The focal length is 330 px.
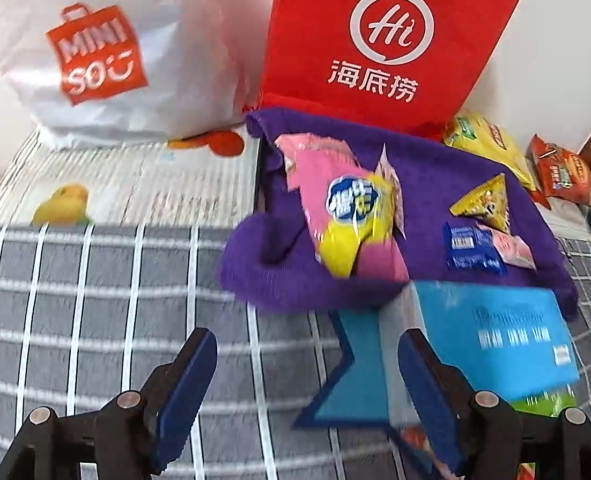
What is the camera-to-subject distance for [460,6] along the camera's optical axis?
0.230 metres

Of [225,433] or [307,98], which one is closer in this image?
[225,433]

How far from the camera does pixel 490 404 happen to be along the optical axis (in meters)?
0.065

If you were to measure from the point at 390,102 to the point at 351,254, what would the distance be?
206 millimetres

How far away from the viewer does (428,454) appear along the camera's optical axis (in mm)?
179

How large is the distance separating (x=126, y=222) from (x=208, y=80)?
15.4 cm

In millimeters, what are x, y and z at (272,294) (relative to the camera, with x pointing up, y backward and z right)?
(-34, -208, -15)

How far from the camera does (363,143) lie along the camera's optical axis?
35.5 centimetres

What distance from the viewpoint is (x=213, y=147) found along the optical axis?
0.328m

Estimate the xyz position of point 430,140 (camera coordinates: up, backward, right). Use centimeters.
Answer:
(12.1, -36.1, 16.1)

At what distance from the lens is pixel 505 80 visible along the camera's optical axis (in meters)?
0.409

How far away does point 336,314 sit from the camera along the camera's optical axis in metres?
0.234

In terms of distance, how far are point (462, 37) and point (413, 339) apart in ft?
1.030

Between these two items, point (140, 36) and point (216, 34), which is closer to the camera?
point (140, 36)

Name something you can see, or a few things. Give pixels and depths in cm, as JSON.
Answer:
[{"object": "grey checked cloth", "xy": [62, 332], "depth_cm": 17.9}, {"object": "purple towel", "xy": [427, 187], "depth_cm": 35.2}, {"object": "small yellow triangular packet", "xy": [486, 198], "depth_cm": 30.3}, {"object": "white Miniso plastic bag", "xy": [94, 10], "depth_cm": 17.8}, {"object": "blue carton", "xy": [502, 343], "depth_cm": 17.6}, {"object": "small blue packet", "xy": [470, 244], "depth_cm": 28.3}]

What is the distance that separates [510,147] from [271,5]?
399 millimetres

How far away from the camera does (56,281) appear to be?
195 millimetres

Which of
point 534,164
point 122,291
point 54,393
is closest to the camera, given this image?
point 54,393
